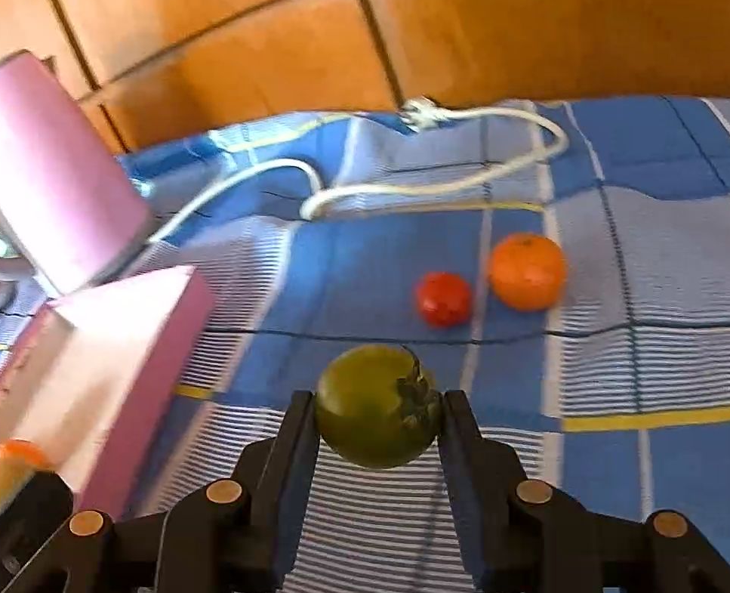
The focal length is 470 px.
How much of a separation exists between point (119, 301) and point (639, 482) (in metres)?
0.344

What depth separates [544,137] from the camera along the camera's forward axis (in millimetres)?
317

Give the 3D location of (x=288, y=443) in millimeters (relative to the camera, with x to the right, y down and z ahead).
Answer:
(-16, 31, 95)

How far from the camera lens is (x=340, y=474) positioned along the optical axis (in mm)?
187

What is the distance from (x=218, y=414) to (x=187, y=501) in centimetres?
16.5

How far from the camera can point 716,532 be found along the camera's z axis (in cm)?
11.2

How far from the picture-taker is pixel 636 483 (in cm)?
14.0

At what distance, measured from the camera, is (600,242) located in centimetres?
22.8

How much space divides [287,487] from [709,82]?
477 millimetres

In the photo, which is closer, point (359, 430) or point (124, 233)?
point (359, 430)

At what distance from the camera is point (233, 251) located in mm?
334

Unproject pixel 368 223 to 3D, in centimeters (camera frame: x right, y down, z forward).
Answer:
(0.2, -4.8, 30.4)

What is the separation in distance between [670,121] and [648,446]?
280 millimetres

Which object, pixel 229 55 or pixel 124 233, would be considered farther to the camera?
pixel 229 55

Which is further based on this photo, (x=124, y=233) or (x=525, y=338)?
(x=124, y=233)

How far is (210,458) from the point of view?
21.0 centimetres

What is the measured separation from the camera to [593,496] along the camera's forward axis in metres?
0.143

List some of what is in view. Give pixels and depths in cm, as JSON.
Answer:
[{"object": "orange", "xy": [525, 271], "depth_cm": 20.8}, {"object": "red tomato", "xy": [442, 298], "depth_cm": 22.3}, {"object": "pink kettle", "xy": [41, 174], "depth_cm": 32.9}, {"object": "checked blue cloth", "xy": [728, 280], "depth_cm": 18.4}, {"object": "green tomato", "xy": [377, 406], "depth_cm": 10.6}]
